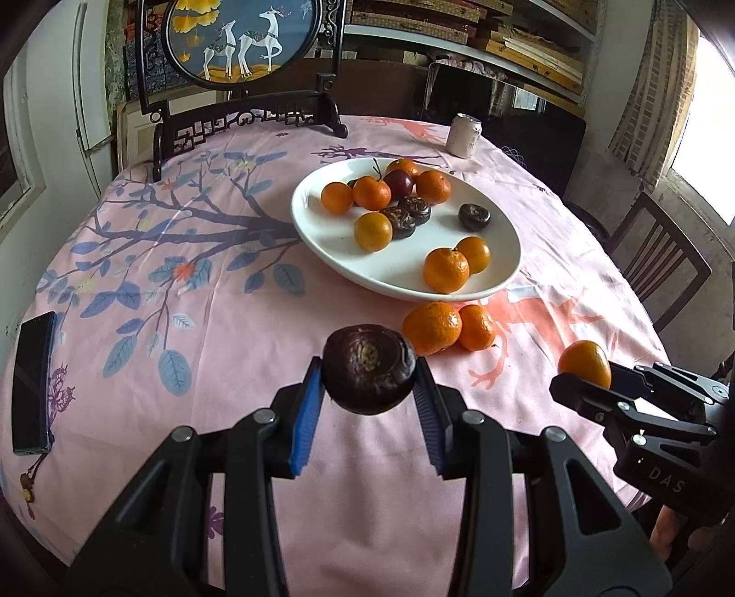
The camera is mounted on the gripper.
In this image, the depth of the spot at pixel (x=610, y=273) is roughly 31.6 cm.
The z-distance from the camera to the spot at pixel (x=579, y=385) is 11.3 cm.
Taking depth into account, the spot at pixel (x=490, y=308) and the spot at pixel (x=202, y=199) are 37.6 cm apart.
The depth of the spot at pixel (x=319, y=475) is 14.4 cm.
The difference in camera distance, the spot at pixel (x=502, y=143) minus the spot at pixel (x=202, y=199), is 79.9 cm.
Measured in 3D, the distance from the spot at pixel (x=319, y=475) to the spot at pixel (x=226, y=169) is 42.5 cm.
